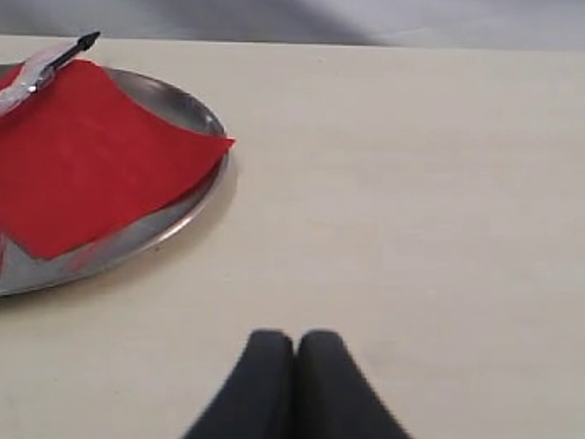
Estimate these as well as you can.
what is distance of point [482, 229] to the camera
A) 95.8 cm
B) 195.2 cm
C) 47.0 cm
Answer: C
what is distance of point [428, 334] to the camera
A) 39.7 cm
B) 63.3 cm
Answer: A
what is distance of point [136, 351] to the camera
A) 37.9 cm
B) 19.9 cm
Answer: A
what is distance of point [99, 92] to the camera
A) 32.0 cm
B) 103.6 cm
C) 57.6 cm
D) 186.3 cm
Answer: C
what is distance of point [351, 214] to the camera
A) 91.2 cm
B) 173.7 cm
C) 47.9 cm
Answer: C
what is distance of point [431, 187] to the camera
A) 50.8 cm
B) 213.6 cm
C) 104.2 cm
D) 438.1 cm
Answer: A
